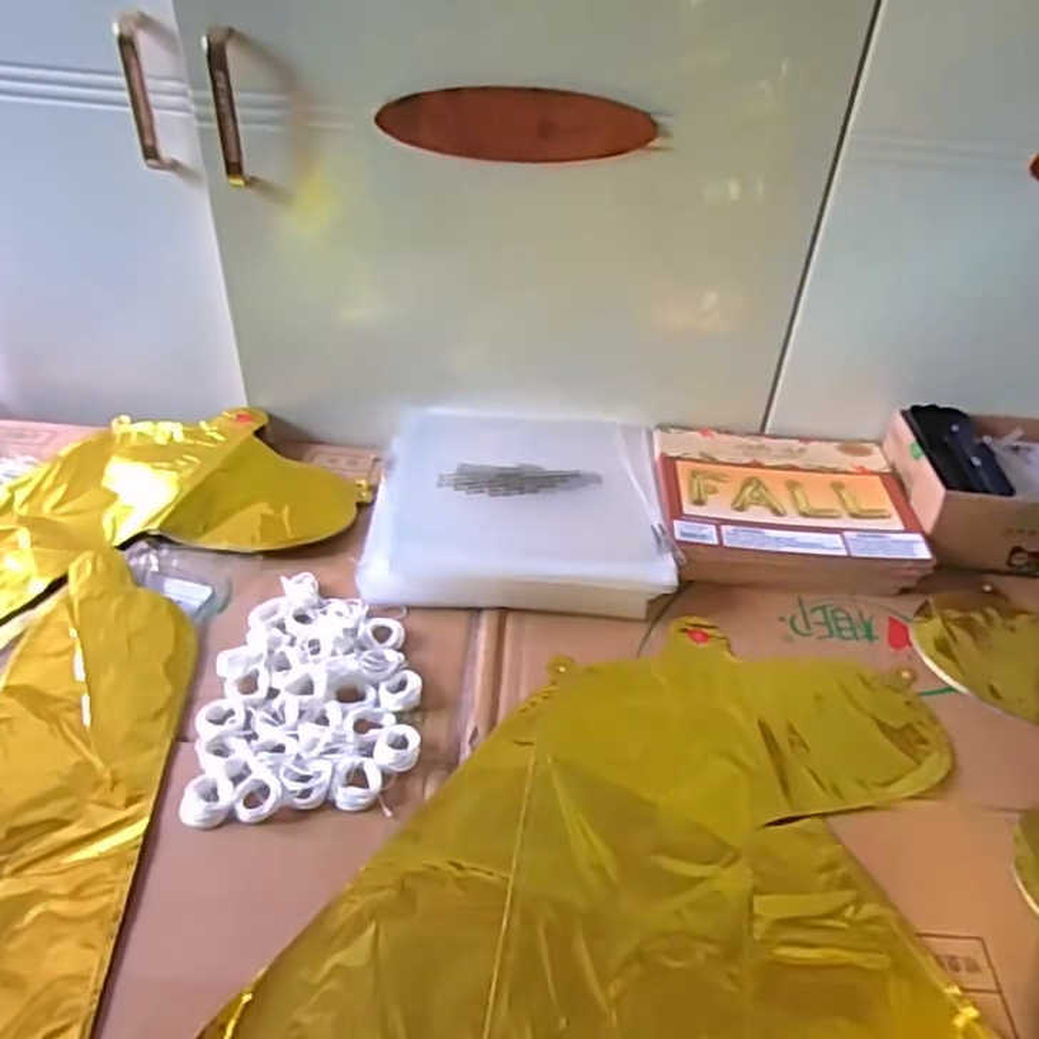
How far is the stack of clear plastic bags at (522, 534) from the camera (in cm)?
66.6
